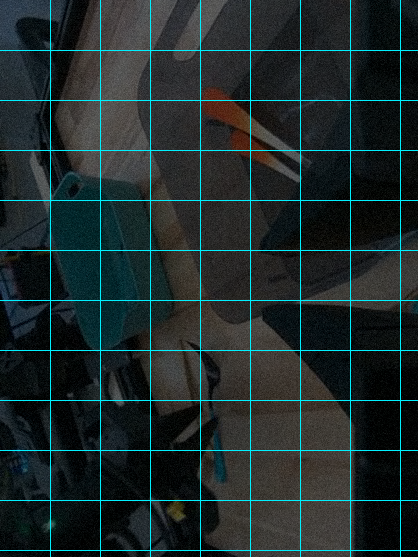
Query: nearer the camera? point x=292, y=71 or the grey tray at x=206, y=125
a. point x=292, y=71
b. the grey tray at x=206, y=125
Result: a.
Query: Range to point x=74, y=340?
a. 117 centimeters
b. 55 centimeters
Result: b.
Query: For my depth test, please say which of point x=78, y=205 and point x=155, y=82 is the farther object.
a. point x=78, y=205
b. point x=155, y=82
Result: a.
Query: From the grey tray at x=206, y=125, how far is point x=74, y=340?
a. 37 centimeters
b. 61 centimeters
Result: a.
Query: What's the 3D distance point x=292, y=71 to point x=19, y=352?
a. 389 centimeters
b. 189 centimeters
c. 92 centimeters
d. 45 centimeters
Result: d.
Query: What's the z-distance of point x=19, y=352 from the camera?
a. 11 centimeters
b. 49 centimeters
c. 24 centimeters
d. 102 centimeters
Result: b.
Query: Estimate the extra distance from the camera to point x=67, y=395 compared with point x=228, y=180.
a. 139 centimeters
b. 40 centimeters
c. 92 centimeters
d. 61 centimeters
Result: d.
